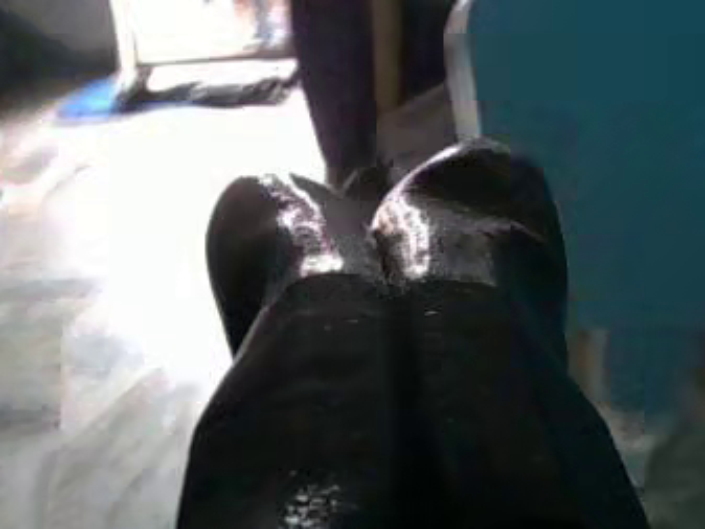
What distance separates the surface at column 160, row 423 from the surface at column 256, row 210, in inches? approx. 40.9 inches
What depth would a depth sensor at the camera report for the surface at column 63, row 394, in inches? approx. 44.9 inches
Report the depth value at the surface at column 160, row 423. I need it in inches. approx. 42.5 inches
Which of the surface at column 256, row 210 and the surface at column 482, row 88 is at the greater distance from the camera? the surface at column 482, row 88
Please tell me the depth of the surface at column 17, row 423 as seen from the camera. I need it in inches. approx. 43.0 inches
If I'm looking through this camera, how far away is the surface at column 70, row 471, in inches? approx. 39.8 inches
